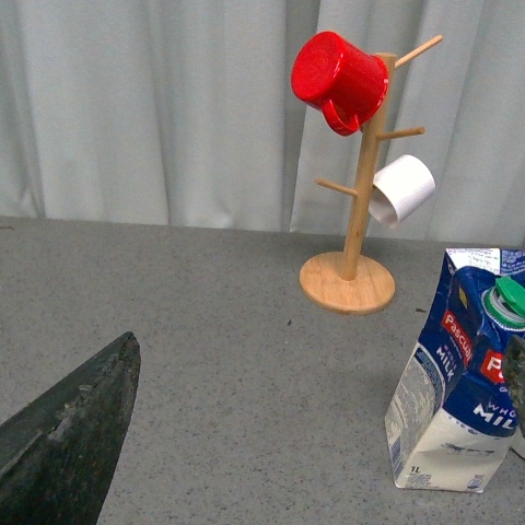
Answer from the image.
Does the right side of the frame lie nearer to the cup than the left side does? Yes
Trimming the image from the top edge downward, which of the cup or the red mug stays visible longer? The cup
